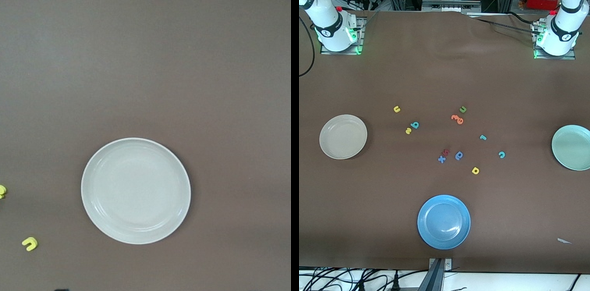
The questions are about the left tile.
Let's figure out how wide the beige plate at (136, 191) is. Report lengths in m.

Somewhere near 0.200 m.

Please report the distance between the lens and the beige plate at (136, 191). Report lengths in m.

0.564 m, roughly.

